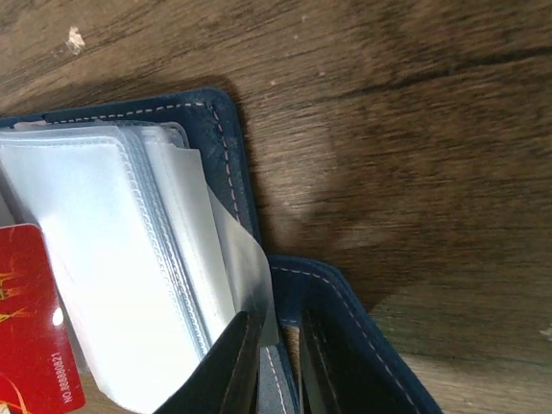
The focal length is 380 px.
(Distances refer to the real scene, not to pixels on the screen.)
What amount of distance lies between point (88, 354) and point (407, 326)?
110mm

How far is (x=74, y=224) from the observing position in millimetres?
99

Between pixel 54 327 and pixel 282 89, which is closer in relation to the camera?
pixel 282 89

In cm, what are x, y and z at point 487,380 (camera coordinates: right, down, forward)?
(4.7, 3.9, 8.3)

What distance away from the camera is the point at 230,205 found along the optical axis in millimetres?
82

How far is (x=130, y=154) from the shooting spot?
0.256ft

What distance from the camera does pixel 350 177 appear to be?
7.4cm

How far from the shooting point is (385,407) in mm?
54

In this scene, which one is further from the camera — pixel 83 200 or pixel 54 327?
pixel 54 327

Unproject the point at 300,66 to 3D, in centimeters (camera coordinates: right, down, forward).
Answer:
(0.5, -2.6, 6.8)

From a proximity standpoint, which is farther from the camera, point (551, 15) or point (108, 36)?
point (108, 36)

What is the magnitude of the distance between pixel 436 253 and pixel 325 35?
0.05 metres

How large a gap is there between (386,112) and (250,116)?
0.03 m

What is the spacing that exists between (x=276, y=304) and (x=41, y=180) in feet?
0.23

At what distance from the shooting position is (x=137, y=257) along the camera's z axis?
0.09 metres

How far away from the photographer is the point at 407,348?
3.47 inches

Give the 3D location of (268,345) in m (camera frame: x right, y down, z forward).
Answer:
(-0.002, 0.035, 0.095)

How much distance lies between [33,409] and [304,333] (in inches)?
3.92

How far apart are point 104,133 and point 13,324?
68 millimetres

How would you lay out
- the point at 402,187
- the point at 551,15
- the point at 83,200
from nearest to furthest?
the point at 551,15 → the point at 402,187 → the point at 83,200

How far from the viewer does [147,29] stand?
0.252 ft

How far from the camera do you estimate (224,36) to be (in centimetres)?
7.1

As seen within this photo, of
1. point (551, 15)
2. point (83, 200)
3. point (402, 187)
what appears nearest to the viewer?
point (551, 15)
